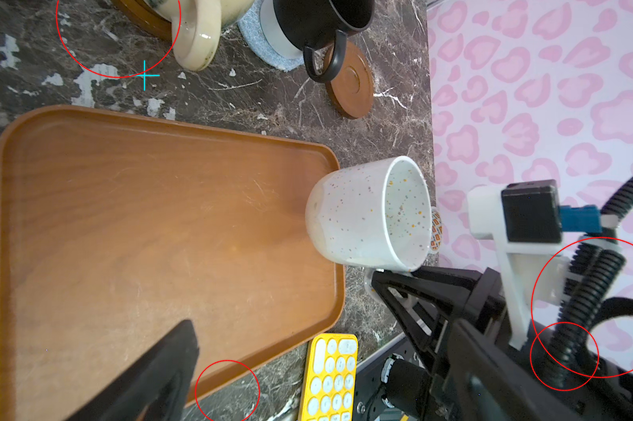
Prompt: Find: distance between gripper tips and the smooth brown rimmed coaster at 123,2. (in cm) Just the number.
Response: 26.5

